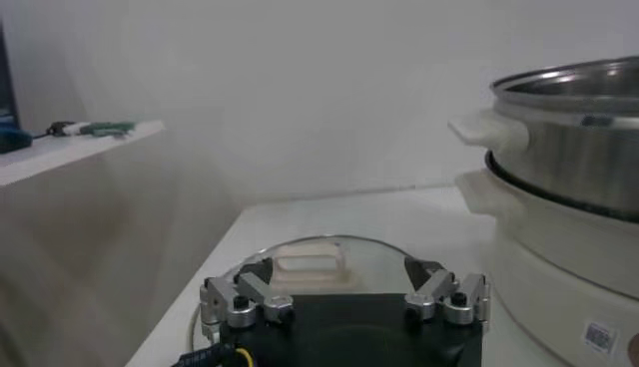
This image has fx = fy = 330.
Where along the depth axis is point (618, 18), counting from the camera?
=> roughly 530mm
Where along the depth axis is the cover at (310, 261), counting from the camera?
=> roughly 388mm
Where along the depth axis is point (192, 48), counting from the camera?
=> roughly 612mm
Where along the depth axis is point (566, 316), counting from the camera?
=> roughly 248mm
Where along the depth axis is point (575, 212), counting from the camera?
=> roughly 215mm
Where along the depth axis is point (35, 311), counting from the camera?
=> roughly 888mm
